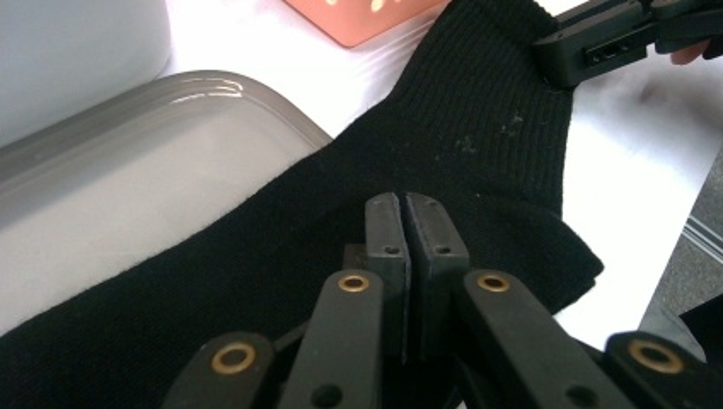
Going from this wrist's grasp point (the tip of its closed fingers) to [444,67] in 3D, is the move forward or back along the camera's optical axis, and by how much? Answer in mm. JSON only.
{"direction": "forward", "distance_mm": 32}

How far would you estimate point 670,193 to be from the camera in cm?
15.5

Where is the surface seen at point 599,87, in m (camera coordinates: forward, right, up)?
(0.185, 0.121, 0.059)

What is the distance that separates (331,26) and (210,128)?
0.073 meters

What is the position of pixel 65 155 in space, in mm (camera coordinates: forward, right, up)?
(117, -94, 15)

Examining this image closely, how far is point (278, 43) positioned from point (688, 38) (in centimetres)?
16.1

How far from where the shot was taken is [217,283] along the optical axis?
8.9 centimetres

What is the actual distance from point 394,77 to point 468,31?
3.7 cm

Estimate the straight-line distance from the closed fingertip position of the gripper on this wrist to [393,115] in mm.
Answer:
39

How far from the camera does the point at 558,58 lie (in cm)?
15.7

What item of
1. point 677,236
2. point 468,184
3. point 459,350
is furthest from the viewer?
point 677,236

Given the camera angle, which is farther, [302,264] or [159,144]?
[159,144]

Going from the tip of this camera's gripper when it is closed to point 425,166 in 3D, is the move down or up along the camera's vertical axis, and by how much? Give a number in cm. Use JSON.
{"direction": "up", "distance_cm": 1.8}

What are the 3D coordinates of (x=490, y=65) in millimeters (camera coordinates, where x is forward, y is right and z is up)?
(157, 55, 59)

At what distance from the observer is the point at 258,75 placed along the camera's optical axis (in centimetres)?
15.0

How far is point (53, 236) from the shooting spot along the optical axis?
0.105 meters

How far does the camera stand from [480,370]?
6.1 centimetres

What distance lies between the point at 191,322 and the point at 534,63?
0.170 m

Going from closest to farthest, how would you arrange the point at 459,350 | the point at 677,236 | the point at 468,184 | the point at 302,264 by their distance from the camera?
1. the point at 459,350
2. the point at 302,264
3. the point at 468,184
4. the point at 677,236

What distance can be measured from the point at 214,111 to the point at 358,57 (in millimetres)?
70

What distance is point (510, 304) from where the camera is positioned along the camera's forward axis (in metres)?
0.058

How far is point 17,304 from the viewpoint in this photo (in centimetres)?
9.5

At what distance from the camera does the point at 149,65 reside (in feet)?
0.423

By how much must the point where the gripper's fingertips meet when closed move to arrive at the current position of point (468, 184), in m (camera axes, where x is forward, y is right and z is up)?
(0.004, 0.023, 0.013)

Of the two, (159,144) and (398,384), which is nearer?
(398,384)
